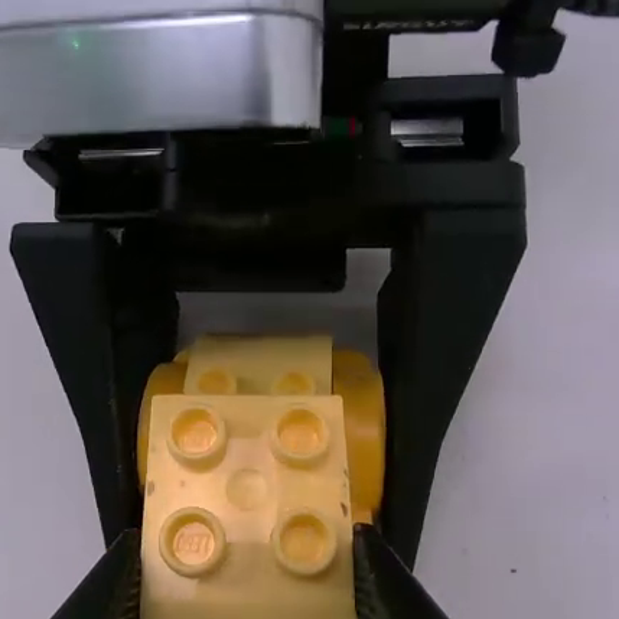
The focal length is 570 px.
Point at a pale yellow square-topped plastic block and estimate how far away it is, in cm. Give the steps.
Position in the image: (247, 602)
Opposite edges: (143, 543), (351, 543)
Size in the image = 351 - 143 = 208 px
Actual size ≈ 3.3 cm
Depth = focal length × actual size / size in the image = 570 × 3.3 / 208 = 9.0 cm
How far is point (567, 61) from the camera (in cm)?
22.7
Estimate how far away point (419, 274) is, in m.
0.106
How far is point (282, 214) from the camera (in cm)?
11.1
